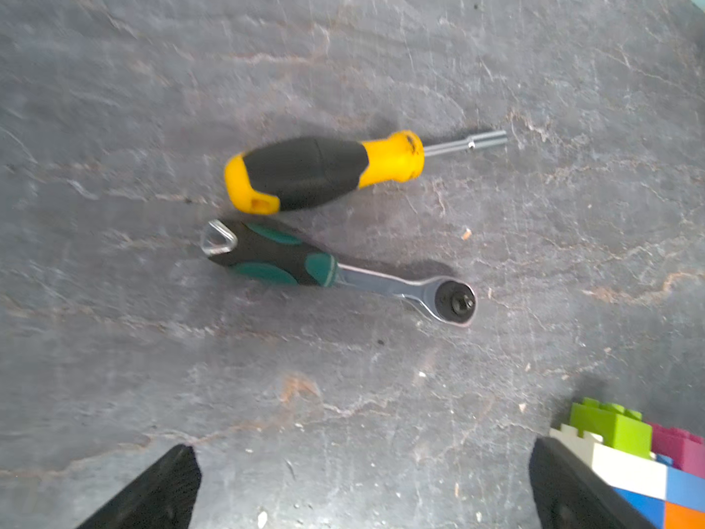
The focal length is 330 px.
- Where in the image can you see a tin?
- no tin visible
- Where in the image can you see a ratchet wrench?
- column 343, row 273
- wrist cam says up or down from the gripper axis for the yellow-handled screwdriver located at column 322, row 172?
- up
- left or right for the toy blocks located at column 643, row 474
- right
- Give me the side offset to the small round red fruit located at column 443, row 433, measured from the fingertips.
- not visible
